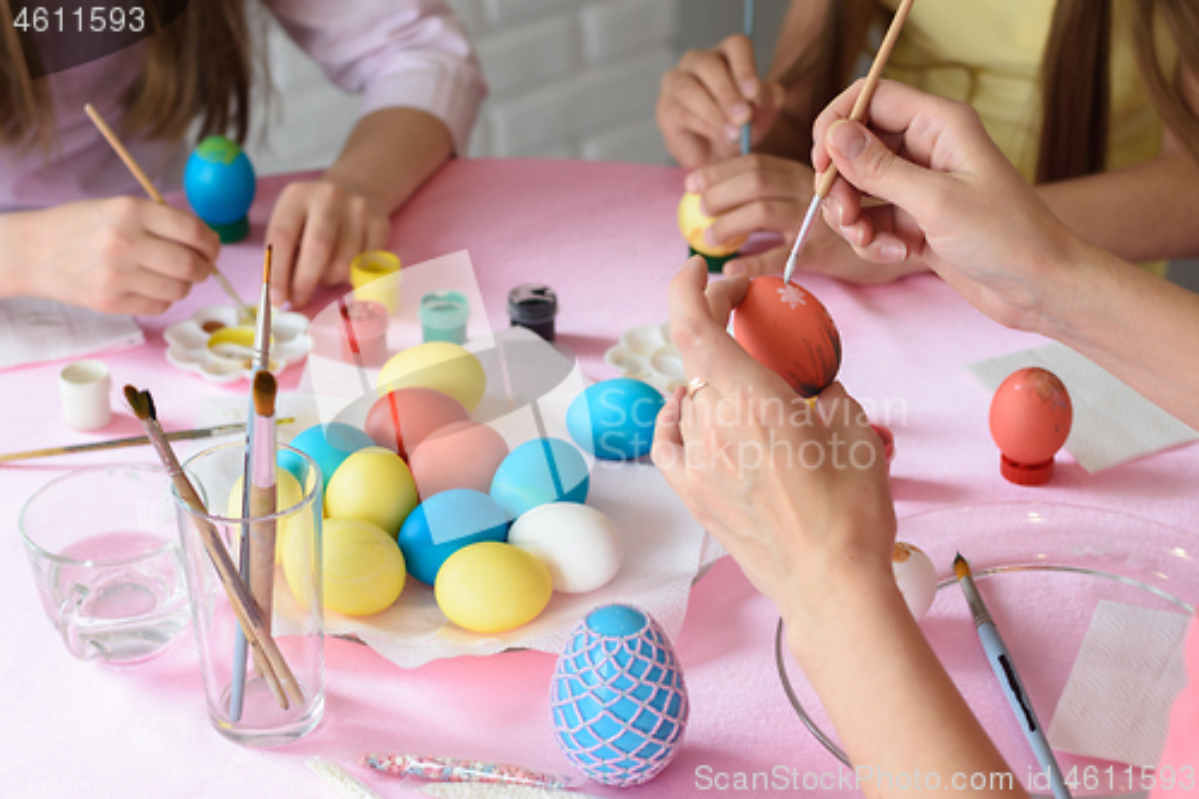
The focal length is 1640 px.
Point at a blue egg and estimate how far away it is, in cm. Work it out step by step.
Pixel: (619, 697)
Opposite edges: (615, 605), (622, 785)
Span in pixels = √((622 − 615)² + (785 − 605)²) = 180 px
Actual span ≈ 6.3 cm
Depth = focal length × actual span ÷ span in pixels = 1640 × 6.3 ÷ 180 = 57.4 cm
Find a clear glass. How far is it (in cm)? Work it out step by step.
Pixel: (284, 598)
Opposite edges: (243, 445), (269, 745)
Span in pixels = √((269 − 243)² + (745 − 445)²) = 301 px
Actual span ≈ 11.0 cm
Depth = focal length × actual span ÷ span in pixels = 1640 × 11.0 ÷ 301 = 59.9 cm
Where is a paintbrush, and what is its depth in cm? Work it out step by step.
Pixel: (250, 466)
Opposite edges: (236, 721), (269, 245)
Span in pixels = √((269 − 236)² + (721 − 245)²) = 477 px
Actual span ≈ 16.5 cm
Depth = focal length × actual span ÷ span in pixels = 1640 × 16.5 ÷ 477 = 56.7 cm
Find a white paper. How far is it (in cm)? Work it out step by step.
Pixel: (1123, 685)
Opposite edges: (1094, 757), (1154, 610)
Span in pixels = √((1154 − 1094)² + (757 − 610)²) = 159 px
Actual span ≈ 6.0 cm
Depth = focal length × actual span ÷ span in pixels = 1640 × 6.0 ÷ 159 = 61.9 cm
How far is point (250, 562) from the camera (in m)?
0.571
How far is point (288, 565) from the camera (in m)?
0.588
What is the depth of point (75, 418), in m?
0.792
